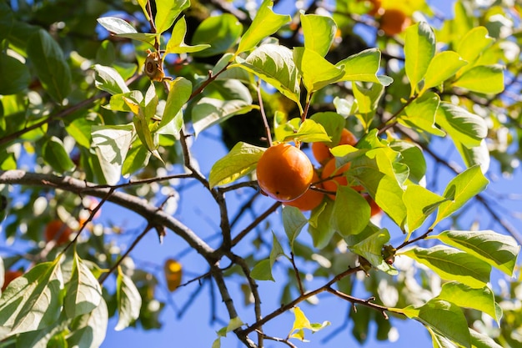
For a 100 mm opening, is the ripe persimmon seen at (284, 172) narrow enough? Yes.
How far off is the green leaf seen at (453, 264) from whoever took this picture? 944 mm.
Length of the green leaf seen at (453, 264)? 99 mm.
